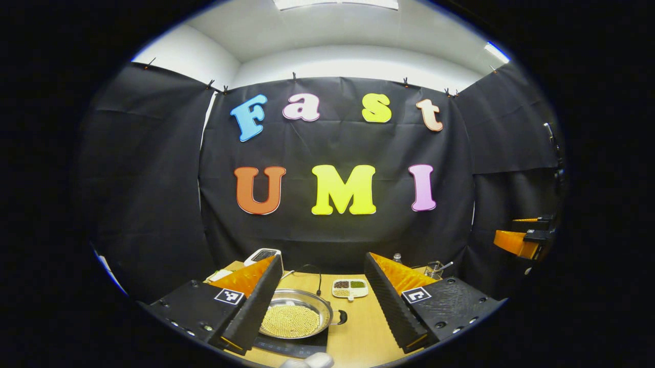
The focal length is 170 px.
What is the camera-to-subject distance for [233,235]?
82.1 cm

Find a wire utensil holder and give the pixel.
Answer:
(435, 267)

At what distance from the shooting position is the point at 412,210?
2.618 feet

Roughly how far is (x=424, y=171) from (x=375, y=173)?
0.300 m

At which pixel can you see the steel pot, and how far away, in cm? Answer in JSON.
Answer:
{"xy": [313, 305], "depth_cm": 41.5}

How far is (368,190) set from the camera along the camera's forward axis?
0.817 m

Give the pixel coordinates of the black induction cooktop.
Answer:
(286, 346)

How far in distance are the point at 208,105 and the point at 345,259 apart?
1438 mm

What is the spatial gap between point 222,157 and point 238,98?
0.483 metres

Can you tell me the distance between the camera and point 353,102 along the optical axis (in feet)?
2.728

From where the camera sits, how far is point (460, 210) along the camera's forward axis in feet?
2.510

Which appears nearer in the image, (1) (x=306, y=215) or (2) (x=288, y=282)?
(2) (x=288, y=282)

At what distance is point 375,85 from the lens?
83.4 cm

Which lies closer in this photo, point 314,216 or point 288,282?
point 288,282

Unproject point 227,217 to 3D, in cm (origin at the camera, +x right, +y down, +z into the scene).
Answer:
(-57.5, 20.3, 82.5)

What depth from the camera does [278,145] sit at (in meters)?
0.836

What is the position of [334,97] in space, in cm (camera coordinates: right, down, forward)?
(5.0, -59.8, 83.5)

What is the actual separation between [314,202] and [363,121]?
56.8 cm

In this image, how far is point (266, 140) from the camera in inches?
33.02
